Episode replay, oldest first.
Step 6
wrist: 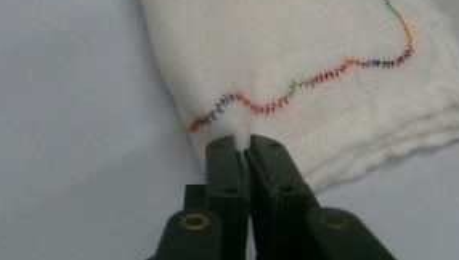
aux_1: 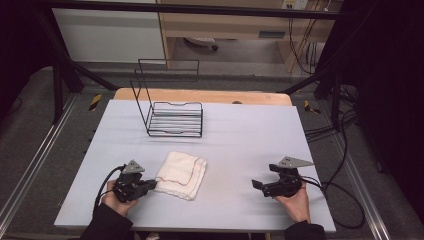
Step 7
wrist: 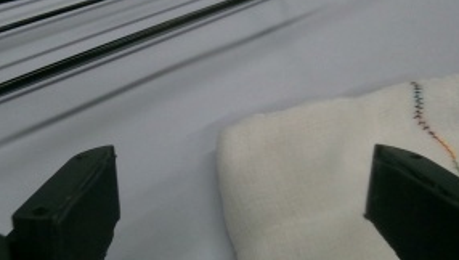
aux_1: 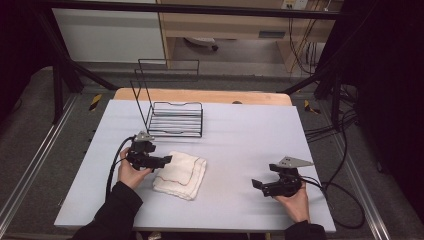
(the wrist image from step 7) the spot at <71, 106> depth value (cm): 16
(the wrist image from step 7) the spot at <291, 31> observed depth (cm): 21
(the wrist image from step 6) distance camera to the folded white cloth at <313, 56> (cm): 14
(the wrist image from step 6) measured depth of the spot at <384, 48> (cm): 15
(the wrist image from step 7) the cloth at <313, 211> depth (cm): 13
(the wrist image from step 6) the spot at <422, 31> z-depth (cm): 16
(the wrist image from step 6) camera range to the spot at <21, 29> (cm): 14
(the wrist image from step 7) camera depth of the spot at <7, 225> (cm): 12
